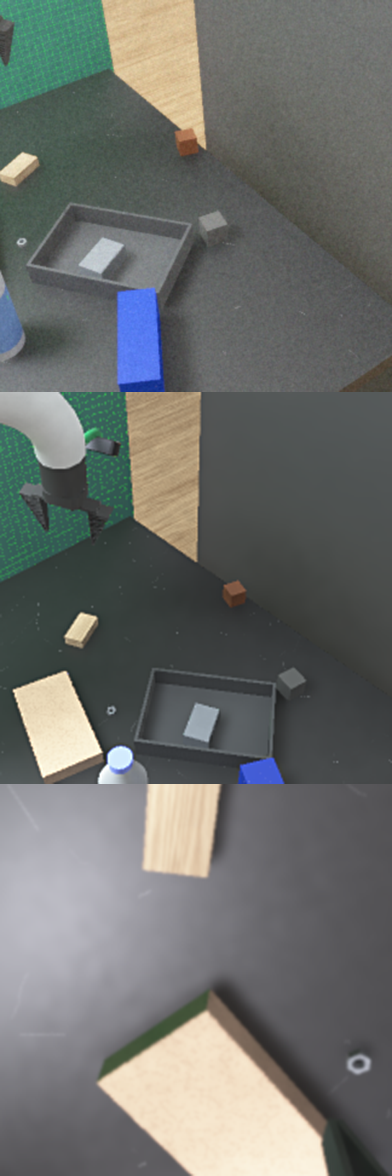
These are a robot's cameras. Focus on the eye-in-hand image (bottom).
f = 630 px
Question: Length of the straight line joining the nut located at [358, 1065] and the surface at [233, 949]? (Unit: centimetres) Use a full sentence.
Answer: The real-world distance between the nut located at [358, 1065] and the surface at [233, 949] is approximately 11.2 centimetres.

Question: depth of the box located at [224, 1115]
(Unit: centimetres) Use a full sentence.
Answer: The camera is separated from the box located at [224, 1115] by 40.1 centimetres.

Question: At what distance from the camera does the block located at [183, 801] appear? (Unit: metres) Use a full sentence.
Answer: Looking through the camera, the block located at [183, 801] is about 0.322 metres away.

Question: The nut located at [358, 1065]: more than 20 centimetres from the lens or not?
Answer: yep

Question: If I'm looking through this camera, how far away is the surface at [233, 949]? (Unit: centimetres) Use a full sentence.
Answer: The camera is separated from the surface at [233, 949] by 37.7 centimetres.

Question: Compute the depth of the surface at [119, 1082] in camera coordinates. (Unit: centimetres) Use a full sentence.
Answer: The distance between the lens and the surface at [119, 1082] is 39.5 centimetres.

